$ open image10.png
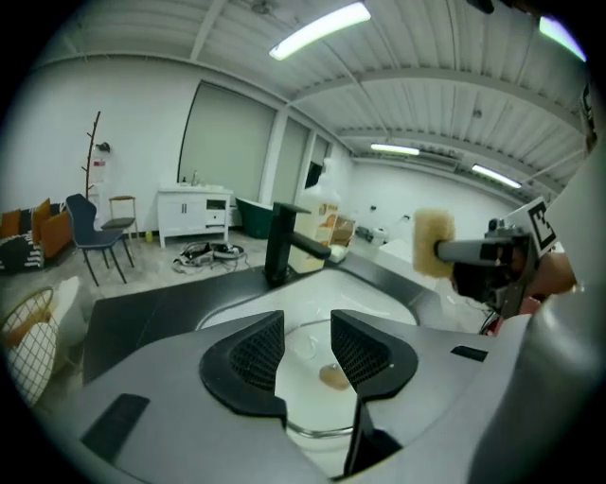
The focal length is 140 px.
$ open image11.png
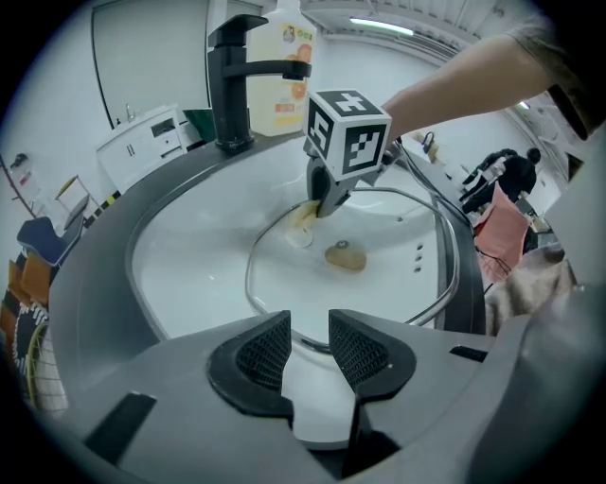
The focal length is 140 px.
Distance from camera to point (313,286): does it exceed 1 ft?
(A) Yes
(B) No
(B)
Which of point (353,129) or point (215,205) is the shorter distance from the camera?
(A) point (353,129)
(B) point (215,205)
(A)
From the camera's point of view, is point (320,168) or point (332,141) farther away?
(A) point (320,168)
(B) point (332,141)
(A)
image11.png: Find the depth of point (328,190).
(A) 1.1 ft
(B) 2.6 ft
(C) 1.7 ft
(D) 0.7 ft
(D)
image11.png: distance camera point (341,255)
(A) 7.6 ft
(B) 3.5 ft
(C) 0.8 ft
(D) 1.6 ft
(C)
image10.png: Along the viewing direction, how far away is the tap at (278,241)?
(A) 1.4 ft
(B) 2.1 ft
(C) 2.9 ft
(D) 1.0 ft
(D)
